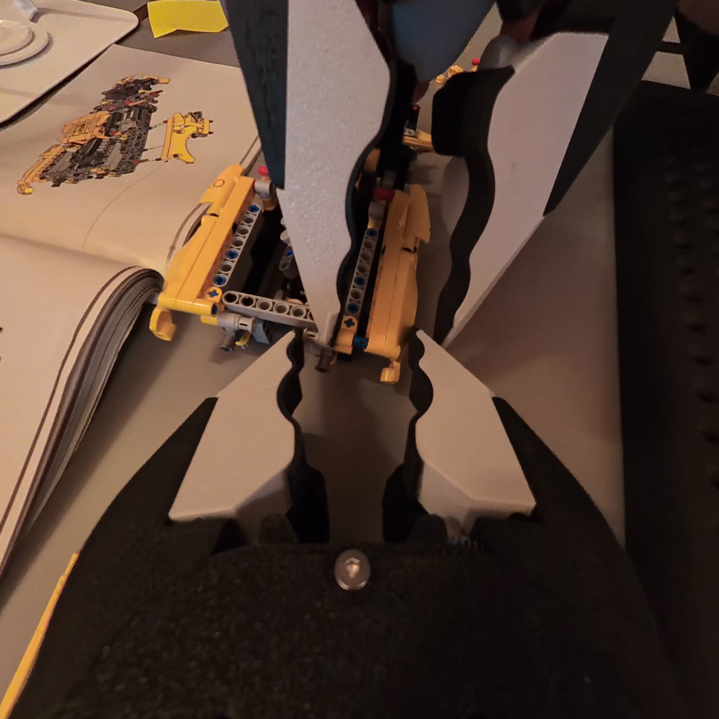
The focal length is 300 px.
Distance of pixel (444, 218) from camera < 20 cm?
Yep.
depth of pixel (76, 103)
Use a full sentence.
Pixel (76, 103) appears at a camera distance of 26.0 cm.
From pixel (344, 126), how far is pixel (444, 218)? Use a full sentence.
The straight-line distance between pixel (344, 126) and pixel (444, 218) is 8.1 cm.
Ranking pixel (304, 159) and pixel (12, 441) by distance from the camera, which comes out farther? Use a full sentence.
Of pixel (304, 159) and pixel (12, 441), the one with the larger depth is pixel (12, 441).
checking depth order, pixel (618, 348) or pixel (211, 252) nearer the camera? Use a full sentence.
Between pixel (211, 252) and pixel (618, 348), the nearer to the camera turns out to be pixel (211, 252).
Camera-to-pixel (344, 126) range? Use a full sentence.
Pixel (344, 126) is at a depth of 7.8 cm.
